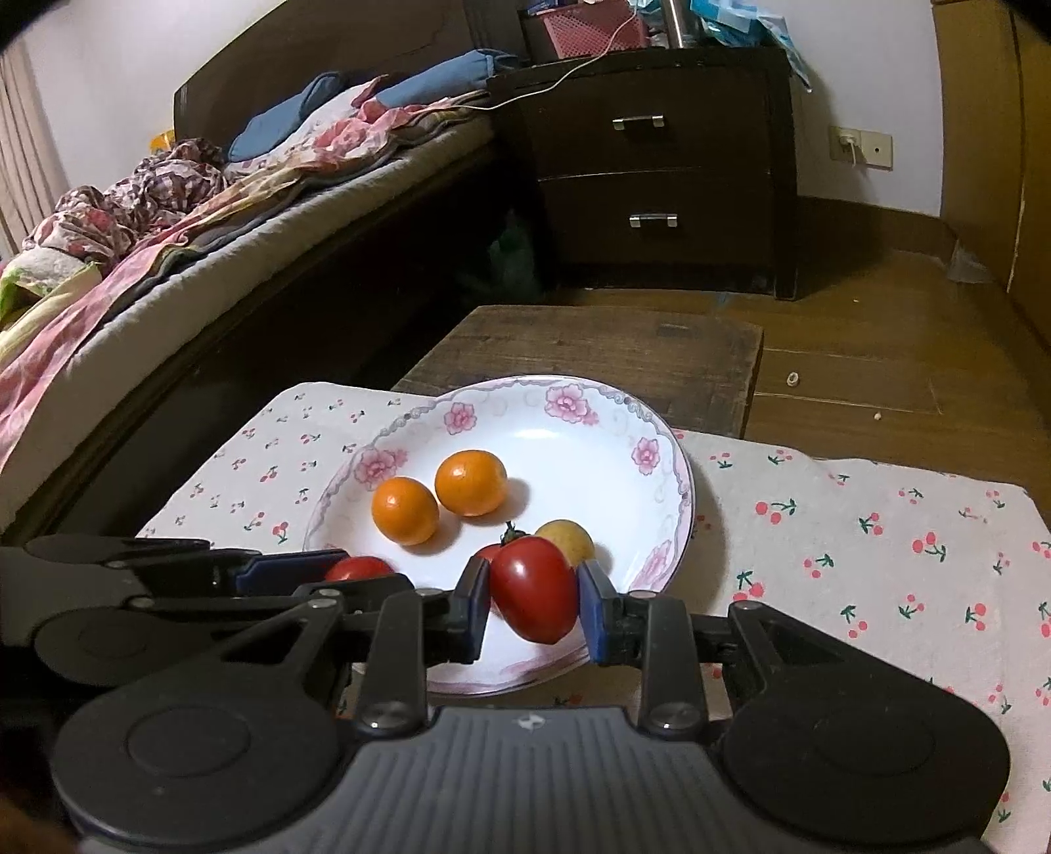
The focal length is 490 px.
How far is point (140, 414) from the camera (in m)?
0.34
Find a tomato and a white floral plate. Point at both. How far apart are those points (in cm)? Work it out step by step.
Tomato: pixel (531, 576), depth ≈ 13.6 cm
White floral plate: pixel (585, 452), depth ≈ 25.7 cm
Gap across the image ≈ 4.6 cm
Depth gap = 25.7 - 13.6 = 12.1 cm
Distance = √(gap across the image² + depth gap²) = √(4.6² + 12.1²) = 12.9 cm
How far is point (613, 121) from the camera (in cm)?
72.3
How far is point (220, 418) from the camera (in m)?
0.42
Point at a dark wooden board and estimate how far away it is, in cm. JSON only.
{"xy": [691, 366], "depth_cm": 33.2}
